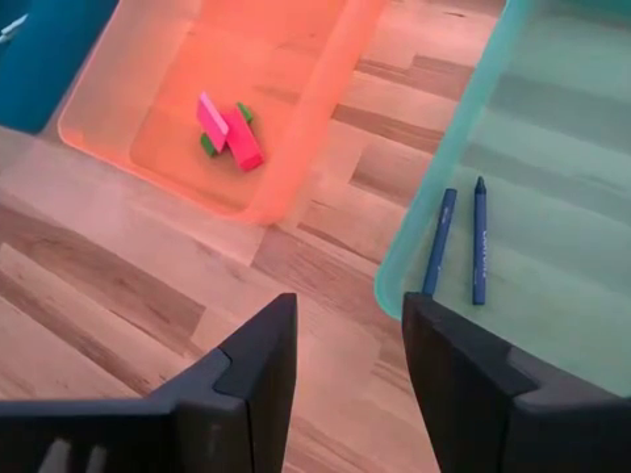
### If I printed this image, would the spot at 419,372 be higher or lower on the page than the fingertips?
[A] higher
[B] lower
B

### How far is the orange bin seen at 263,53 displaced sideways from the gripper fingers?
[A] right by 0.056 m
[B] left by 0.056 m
B

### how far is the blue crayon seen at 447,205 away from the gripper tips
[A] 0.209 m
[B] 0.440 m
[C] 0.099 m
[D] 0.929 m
A

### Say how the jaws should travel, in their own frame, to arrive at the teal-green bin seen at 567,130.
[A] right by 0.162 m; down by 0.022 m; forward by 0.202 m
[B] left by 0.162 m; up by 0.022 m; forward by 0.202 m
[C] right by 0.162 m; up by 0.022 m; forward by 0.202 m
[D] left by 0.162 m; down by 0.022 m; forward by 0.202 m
C

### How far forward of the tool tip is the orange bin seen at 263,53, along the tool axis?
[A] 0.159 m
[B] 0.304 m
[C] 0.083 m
B

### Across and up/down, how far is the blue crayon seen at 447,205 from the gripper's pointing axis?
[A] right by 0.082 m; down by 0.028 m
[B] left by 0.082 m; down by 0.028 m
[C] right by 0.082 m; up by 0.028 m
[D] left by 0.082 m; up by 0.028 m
A

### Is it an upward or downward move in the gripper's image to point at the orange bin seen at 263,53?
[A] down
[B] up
B

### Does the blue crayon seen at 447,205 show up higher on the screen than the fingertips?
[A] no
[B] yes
B

